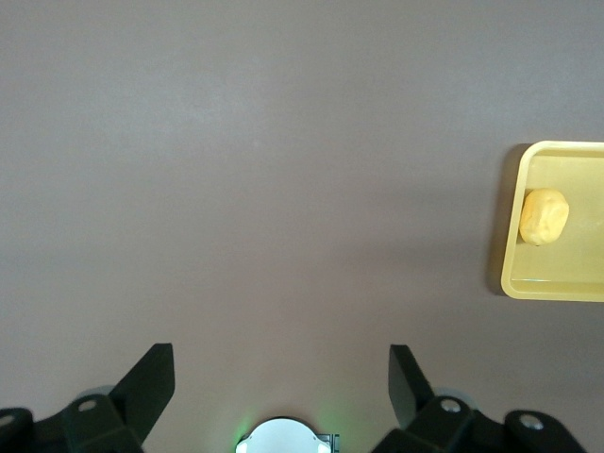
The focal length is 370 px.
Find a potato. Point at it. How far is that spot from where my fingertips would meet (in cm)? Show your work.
Where the fingertips would meet: at (281, 368), depth ≈ 16.4 cm
Potato: at (543, 215), depth ≈ 55.0 cm
Forward = object depth - fingertip depth = 55.0 - 16.4 = 38.6 cm
Right of the fingertips ≈ 37.2 cm
Down from the fingertips ≈ -8.5 cm
Total distance = √(forward² + right² + down²) = √(38.6² + 37.2² + (-8.5)²) = 54.3 cm
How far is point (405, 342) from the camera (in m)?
0.655
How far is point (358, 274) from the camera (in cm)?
63.1
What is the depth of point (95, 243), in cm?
63.9
